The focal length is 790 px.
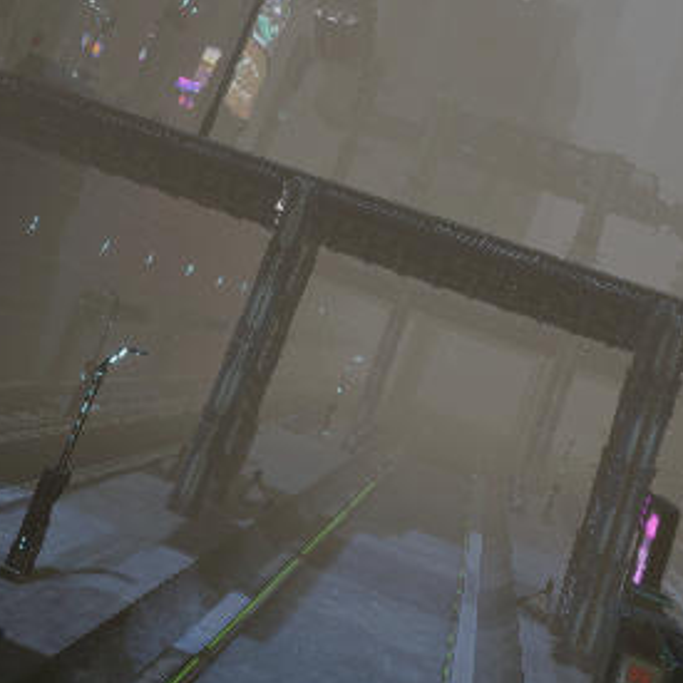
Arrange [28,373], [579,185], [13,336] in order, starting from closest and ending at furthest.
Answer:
[13,336]
[28,373]
[579,185]

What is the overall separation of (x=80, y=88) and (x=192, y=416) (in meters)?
18.7

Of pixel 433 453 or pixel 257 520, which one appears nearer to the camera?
pixel 257 520

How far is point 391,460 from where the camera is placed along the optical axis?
56.7m

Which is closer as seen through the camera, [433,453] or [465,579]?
[465,579]

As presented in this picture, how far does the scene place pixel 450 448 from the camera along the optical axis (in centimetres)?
8134

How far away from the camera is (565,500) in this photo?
55914 mm

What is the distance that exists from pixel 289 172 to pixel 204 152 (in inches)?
118

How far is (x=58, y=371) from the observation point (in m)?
43.1

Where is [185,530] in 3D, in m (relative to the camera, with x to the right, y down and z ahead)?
(-4.67, 5.68, 27.56)

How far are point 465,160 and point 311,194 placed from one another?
170 feet

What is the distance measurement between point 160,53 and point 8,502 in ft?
106

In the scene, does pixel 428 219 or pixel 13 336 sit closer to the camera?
pixel 428 219

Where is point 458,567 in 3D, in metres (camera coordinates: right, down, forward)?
(5.68, 10.05, 38.24)

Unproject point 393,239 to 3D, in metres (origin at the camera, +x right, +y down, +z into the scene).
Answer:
(1.93, -3.65, 27.19)

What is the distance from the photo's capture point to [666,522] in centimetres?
2194

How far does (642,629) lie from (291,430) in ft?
113

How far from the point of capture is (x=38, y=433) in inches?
1307

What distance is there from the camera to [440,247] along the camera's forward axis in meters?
27.0

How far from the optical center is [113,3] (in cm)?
5396

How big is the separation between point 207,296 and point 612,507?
129 feet

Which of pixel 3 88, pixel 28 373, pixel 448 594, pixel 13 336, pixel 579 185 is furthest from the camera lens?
pixel 579 185

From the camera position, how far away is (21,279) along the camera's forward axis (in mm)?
37685
